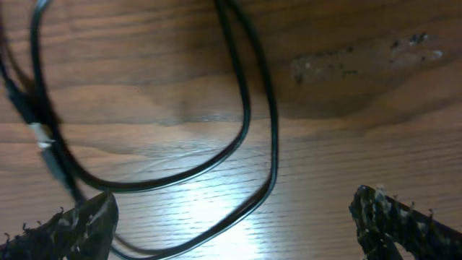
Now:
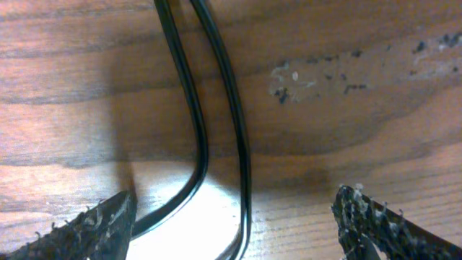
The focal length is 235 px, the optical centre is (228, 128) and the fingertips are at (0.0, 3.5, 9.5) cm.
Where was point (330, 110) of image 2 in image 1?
[333, 88]
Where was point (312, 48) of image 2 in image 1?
[319, 46]
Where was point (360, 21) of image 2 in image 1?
[351, 28]
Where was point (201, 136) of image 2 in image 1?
[245, 106]
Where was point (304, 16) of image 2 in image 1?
[314, 25]
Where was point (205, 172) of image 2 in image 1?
[246, 130]
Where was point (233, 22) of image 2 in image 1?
[267, 32]
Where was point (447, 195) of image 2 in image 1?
[426, 152]
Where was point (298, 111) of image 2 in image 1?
[310, 89]
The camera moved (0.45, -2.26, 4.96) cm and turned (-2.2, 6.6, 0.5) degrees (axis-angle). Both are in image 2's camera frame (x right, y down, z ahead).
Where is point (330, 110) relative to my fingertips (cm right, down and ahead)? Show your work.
Match in image 1: (333, 88)
Lens distortion: small
Without the rotation = (333, 88) rotated by (2.2, -6.6, -0.5) degrees = (302, 80)
Disparity in y = 80 - 110 = -30 px
Pixels from centre = 80 - 128 = -48 px
Depth = (focal length * move down - pixels from centre * move ahead) / disparity = (235 * (-2.26) - (-48) * 4.96) / (-30) = (-531.1 - (-238.08)) / (-30) = -293.02 / (-30) = 9.8 cm
Right of the camera = (x - centre x) * depth / focal length = (330 - 228) * 9.8 / 235 = 4.3 cm
Down from the camera = (y - centre y) * depth / focal length = (110 - 128) * 9.8 / 235 = -0.8 cm
Offset = (right, down, depth) - fingertips = (4.3, -0.8, 9.8) - (0.0, 3.5, 9.5) = (4.3, -4.3, 0.3) cm
Between the fingers? no
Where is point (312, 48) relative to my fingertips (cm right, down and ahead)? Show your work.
Match in image 1: (319, 46)
Lens distortion: small
Without the rotation = (319, 46) rotated by (2.2, -6.6, -0.5) degrees = (289, 38)
Disparity in x = 289 - 312 = -23 px
Pixels from centre = 289 - 228 = 61 px
Depth = (focal length * move right - pixels from centre * move ahead) / disparity = (235 * 0.45 - 61 * 4.96) / (-23) = (105.75 - 302.56) / (-23) = -196.81 / (-23) = 8.6 cm
Right of the camera = (x - centre x) * depth / focal length = (312 - 228) * 8.6 / 235 = 3.1 cm
Down from the camera = (y - centre y) * depth / focal length = (48 - 128) * 8.6 / 235 = -2.9 cm
Offset = (right, down, depth) - fingertips = (3.1, -2.9, 8.6) - (0.0, 3.5, 9.5) = (3.1, -6.4, -0.9) cm
Between the fingers? no
